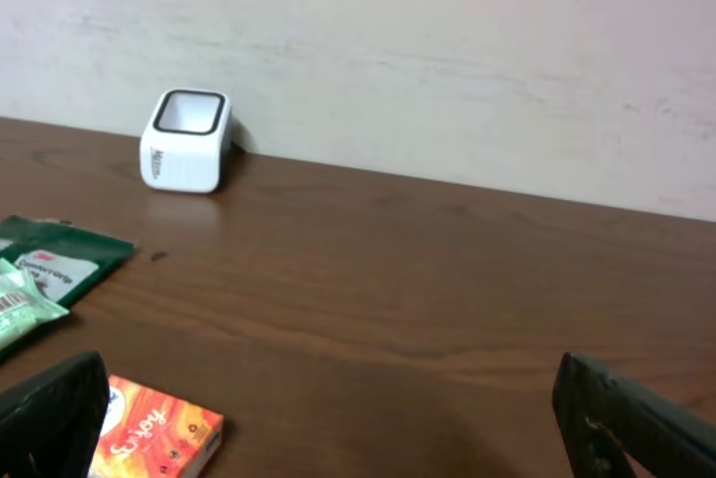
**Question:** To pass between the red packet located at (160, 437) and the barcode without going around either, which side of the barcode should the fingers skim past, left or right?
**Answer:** right

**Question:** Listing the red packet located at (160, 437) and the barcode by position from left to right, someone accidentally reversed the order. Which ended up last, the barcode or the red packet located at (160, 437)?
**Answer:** the barcode

